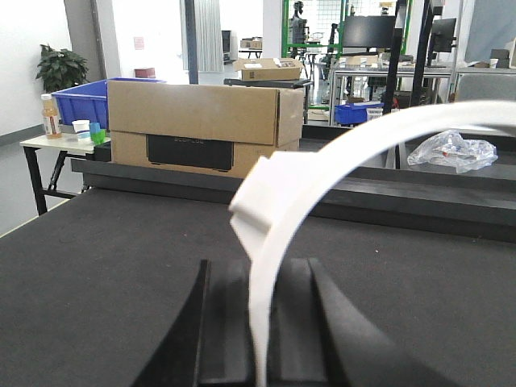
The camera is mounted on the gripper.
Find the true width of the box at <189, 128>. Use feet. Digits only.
0.7

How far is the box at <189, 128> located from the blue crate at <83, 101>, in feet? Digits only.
3.3

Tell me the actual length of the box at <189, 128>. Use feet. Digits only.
1.7

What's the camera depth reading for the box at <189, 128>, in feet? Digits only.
3.3

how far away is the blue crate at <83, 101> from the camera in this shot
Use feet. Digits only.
5.8

